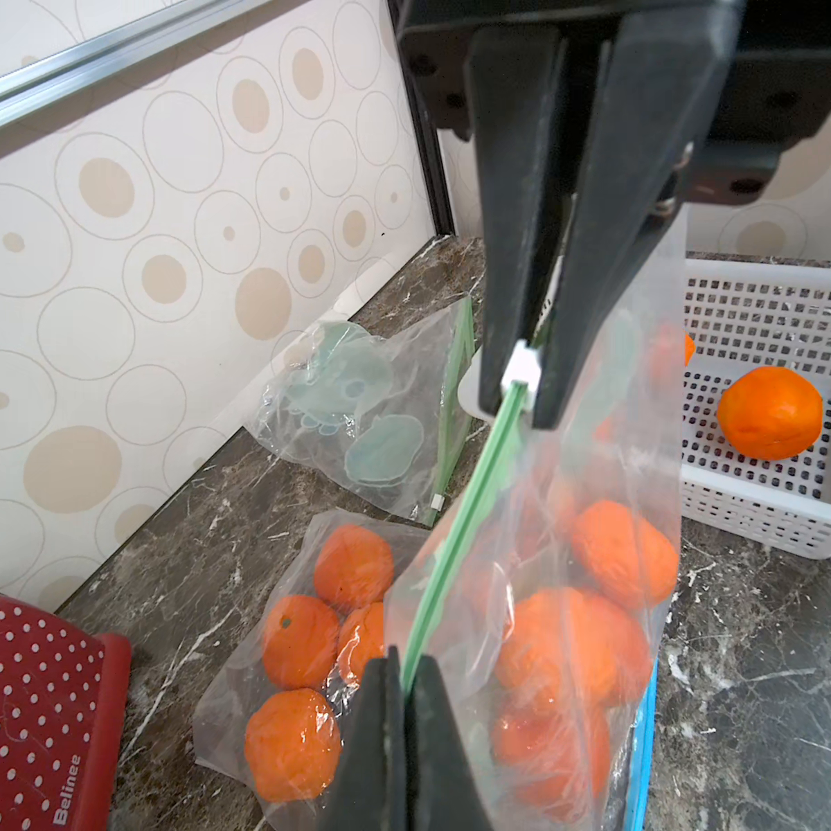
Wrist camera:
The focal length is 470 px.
[request] How deep is the white slider seen at column 520, row 368 relative to the fingertips, in the gripper's pointing direction? I need it in inches.
[reply] 1.7
[request] By how much, and which way, is the white slider seen at column 520, row 368 off to the side of the gripper? I need it in inches. Use signs: + is right.
[reply] 1.1
[request] In the gripper frame, how far must I translate up or down so I'm aligned with the white slider seen at column 520, row 368? I need it in inches. Count up as positive.
[reply] 1.8
